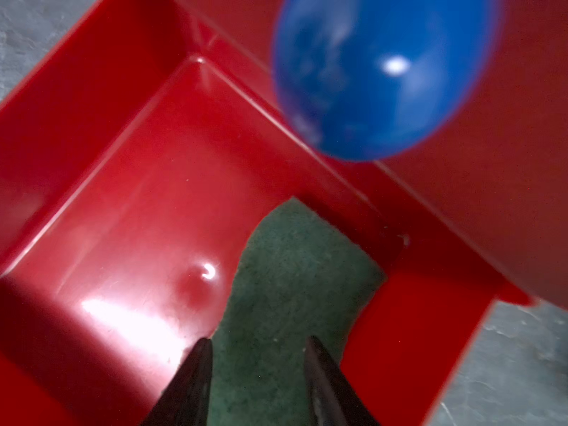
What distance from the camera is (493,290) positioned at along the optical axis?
10.1 centimetres

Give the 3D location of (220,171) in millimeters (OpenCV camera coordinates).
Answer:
(-40, -24, 145)

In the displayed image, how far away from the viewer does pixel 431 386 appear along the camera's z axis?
0.095 m

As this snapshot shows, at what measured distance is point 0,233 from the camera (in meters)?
0.101

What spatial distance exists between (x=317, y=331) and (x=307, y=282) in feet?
0.087

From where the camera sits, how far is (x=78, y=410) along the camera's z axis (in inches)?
4.54

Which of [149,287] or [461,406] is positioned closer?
[149,287]

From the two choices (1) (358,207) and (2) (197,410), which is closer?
(2) (197,410)

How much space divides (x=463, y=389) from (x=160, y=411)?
18.6 centimetres

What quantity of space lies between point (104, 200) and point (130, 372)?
0.092 m

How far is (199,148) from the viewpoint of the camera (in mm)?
144

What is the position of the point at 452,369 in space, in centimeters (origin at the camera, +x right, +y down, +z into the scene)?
(6.0, 5.3, 9.4)

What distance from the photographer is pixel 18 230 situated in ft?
0.359

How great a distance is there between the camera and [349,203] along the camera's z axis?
158 mm

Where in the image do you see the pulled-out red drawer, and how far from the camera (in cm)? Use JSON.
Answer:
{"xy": [131, 206], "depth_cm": 13.3}

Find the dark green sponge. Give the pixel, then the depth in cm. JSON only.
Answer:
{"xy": [298, 280], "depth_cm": 14.4}

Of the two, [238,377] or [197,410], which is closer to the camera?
[197,410]

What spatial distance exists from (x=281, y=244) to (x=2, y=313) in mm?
157

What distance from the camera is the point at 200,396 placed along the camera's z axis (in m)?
0.072
